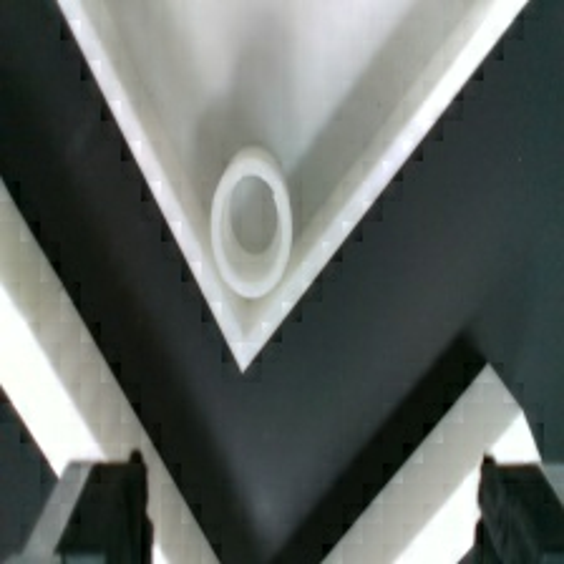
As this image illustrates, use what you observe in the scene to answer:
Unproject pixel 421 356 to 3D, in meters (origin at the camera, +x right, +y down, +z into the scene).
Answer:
(0.070, 0.023, 0.206)

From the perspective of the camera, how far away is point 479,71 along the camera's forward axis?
184 mm

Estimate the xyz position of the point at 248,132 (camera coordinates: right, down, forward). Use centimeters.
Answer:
(-1.8, -3.8, 18.5)

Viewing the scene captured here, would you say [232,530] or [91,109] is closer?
[91,109]

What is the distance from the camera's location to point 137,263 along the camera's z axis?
19.2 centimetres

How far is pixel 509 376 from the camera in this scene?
21.0cm

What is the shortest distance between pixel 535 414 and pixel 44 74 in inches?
10.27

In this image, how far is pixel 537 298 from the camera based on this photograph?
20.4 cm

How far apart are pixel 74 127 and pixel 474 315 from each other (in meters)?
0.200

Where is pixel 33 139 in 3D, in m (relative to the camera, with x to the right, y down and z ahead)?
(-0.114, -0.035, 0.181)

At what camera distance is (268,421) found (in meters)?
0.207

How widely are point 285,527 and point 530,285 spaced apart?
14.6 cm

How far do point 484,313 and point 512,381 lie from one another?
0.092 ft

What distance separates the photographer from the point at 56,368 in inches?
6.74

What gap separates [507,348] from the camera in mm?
208

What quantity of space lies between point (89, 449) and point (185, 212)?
0.073 metres

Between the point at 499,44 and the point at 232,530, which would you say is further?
the point at 232,530

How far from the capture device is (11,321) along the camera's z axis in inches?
6.51

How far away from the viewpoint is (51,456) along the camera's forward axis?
0.174 m

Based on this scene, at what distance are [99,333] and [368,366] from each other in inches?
5.34
